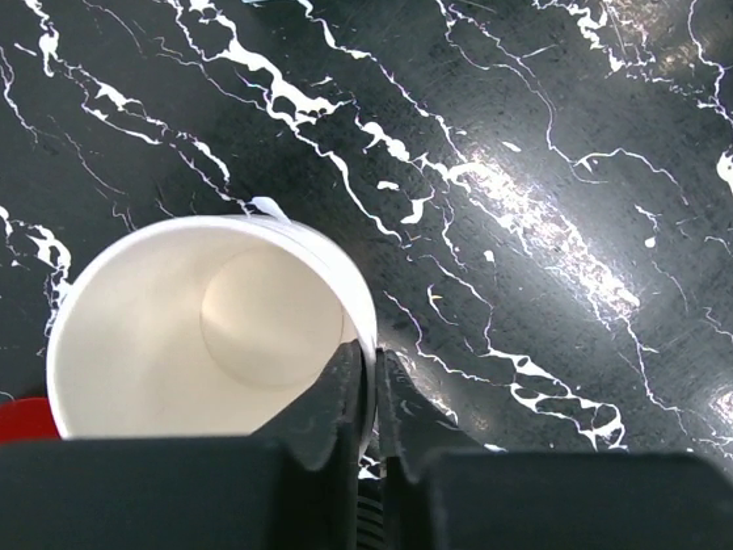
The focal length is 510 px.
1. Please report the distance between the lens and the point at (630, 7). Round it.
Depth: 26 cm.
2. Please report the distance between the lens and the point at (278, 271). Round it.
Depth: 20 cm.
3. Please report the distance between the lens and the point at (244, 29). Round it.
Depth: 27 cm.
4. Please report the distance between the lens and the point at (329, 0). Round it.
Depth: 26 cm.
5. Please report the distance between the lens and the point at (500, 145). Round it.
Depth: 27 cm.
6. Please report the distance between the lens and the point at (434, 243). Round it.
Depth: 28 cm.
